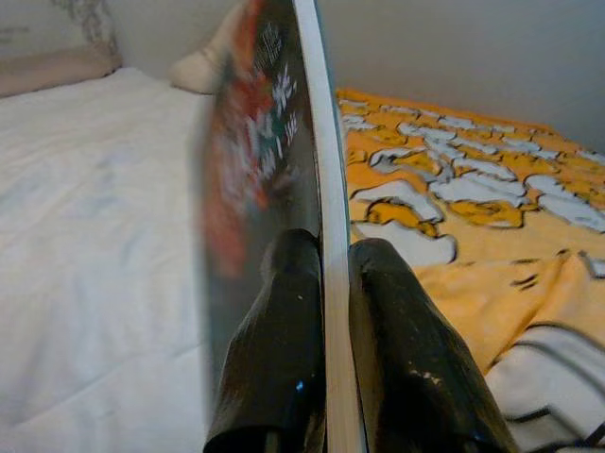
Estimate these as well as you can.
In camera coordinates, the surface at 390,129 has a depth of 101 centimetres.
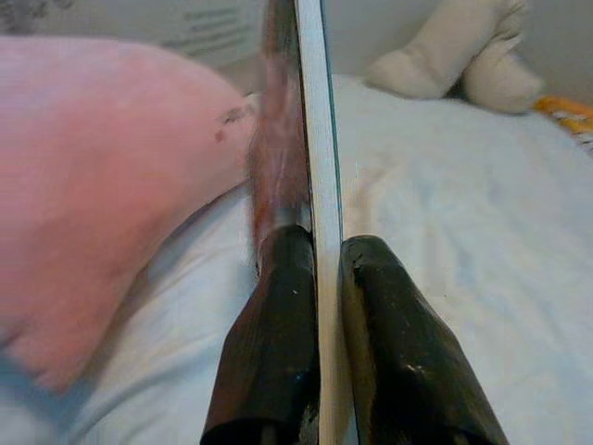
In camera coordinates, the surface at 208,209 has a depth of 41 centimetres.
